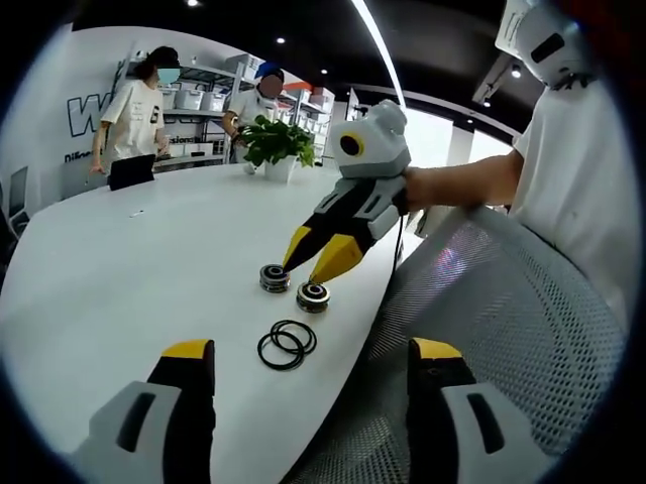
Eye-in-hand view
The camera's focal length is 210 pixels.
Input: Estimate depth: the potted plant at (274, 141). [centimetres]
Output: approx. 83.8 centimeters
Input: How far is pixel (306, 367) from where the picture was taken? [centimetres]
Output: approx. 18.3 centimeters
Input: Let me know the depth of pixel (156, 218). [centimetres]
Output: approx. 39.7 centimeters
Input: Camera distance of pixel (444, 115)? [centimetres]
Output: approx. 431.5 centimeters
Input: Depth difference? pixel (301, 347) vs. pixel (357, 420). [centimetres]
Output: approx. 5.8 centimeters
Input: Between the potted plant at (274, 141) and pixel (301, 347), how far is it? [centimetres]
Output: approx. 86.8 centimeters
